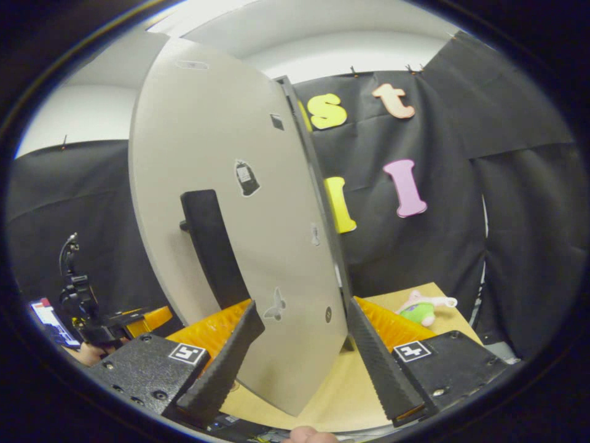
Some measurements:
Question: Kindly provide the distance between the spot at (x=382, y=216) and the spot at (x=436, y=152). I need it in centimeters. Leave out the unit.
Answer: 48.6

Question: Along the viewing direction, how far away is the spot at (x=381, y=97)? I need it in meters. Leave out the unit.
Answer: 0.841

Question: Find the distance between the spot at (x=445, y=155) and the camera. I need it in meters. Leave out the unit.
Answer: 0.724

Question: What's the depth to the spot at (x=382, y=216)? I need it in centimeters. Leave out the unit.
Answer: 86.1

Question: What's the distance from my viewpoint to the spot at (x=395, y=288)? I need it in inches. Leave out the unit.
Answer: 32.4

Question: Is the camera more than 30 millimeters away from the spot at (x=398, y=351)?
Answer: yes

